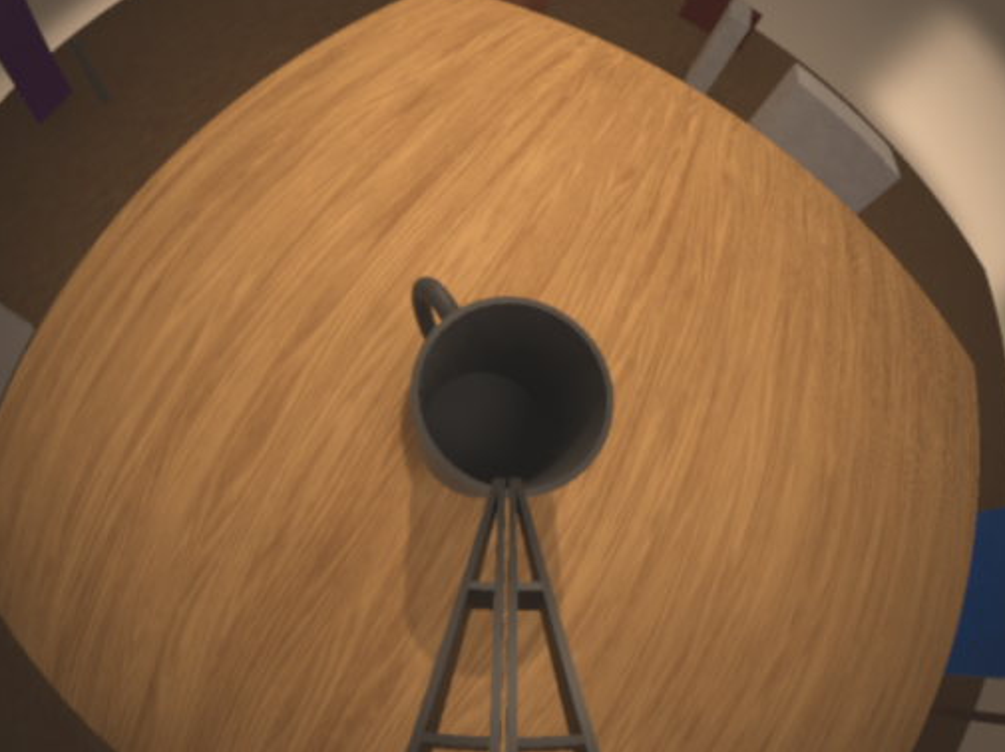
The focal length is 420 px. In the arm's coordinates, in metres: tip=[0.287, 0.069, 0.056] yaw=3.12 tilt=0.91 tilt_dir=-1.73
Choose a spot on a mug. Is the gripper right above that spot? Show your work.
Mug: pixel (506, 392)
Spot straight below the gripper: (483, 491)
Gap right in the image: about 0.024 m
Gap up in the image: about 0.062 m
Image right, in the arm's axes = (cos(yaw), sin(yaw)) = (cos(3.12), sin(3.12)) = (-1.000, 0.022)
Image up, in the arm's axes = (-sin(yaw), cos(yaw)) = (-0.022, -1.000)
Move = gap right * image right + gap up * image up = 0.024 * (-1.000, 0.022) + 0.062 * (-0.022, -1.000) = (-0.025, -0.061) m
Goal = tip + move = (0.287, 0.069) + (-0.025, -0.061) = (0.262, 0.008) m
Distance to move = sqrt((-0.025)^2 + (-0.061)^2) = 0.066 m
Lined up (within 0.02 m)? 0.066 >= 0.02, so no
